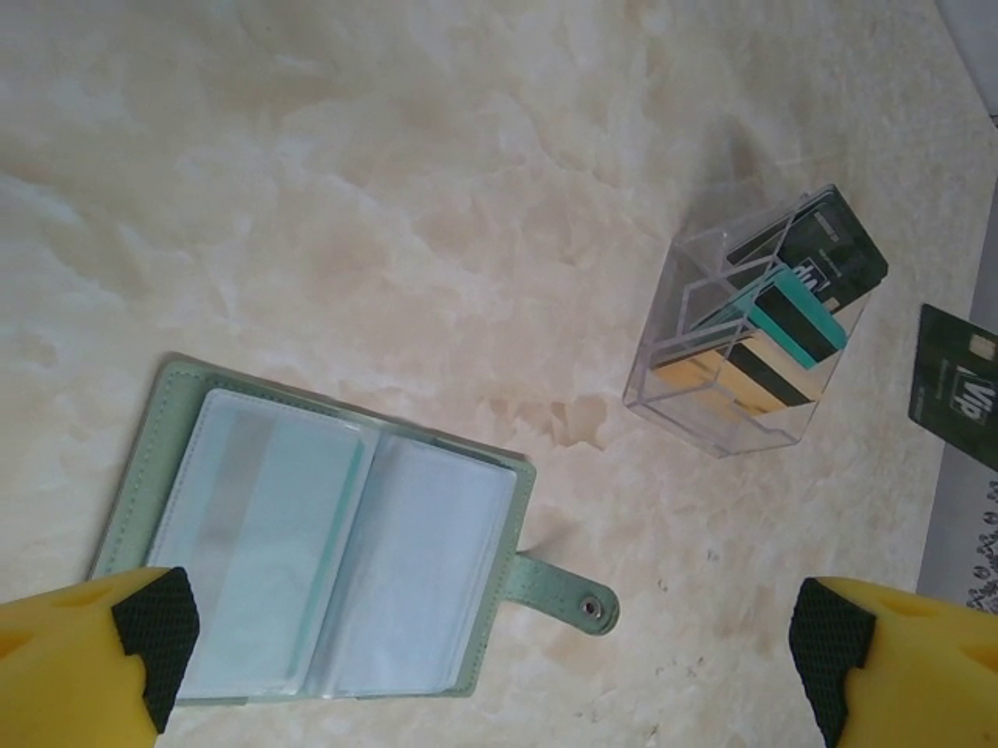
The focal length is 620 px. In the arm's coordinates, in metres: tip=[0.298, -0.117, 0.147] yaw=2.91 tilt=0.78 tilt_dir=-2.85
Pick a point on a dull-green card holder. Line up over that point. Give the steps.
Dull-green card holder: at (524, 580)
Spot straight below the gripper: (228, 458)
Gap right in the picture ≈ 0.128 m
Gap up in the picture ≈ -0.076 m
Picture right, in the arm's axes = (cos(yaw), sin(yaw)) = (cos(2.91), sin(2.91)) = (-0.973, 0.230)
Picture up, in the arm's axes = (-sin(yaw), cos(yaw)) = (-0.230, -0.973)
Move = gap right * picture right + gap up * picture up = 0.128 * (-0.973, 0.230) + (-0.076) * (-0.230, -0.973) = (-0.107, 0.103) m
Goal = tip + move = (0.298, -0.117) + (-0.107, 0.103) = (0.191, -0.014) m
Length of the move = sqrt((-0.107)^2 + 0.103^2) = 0.149 m
Already lined up (within 0.02 m)? 0.149 >= 0.02, so no
